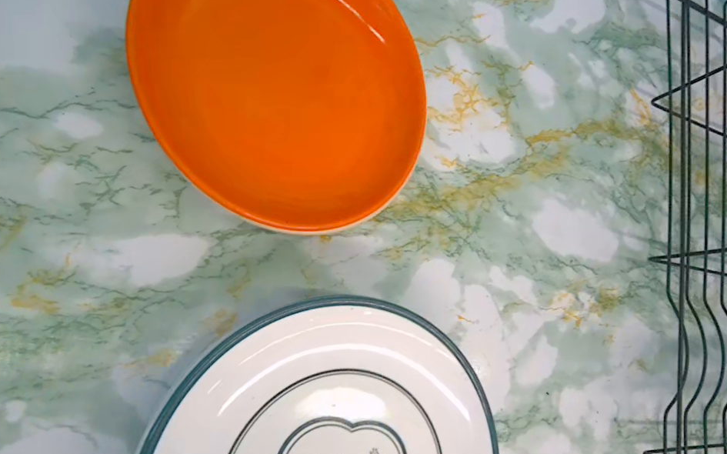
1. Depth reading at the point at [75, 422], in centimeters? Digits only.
24.7
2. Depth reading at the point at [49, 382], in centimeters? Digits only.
24.6
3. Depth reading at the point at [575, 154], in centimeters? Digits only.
38.6
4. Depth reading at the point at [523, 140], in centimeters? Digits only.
36.8
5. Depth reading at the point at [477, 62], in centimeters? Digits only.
36.2
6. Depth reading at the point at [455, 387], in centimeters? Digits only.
27.7
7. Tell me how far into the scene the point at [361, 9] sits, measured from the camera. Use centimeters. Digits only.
31.4
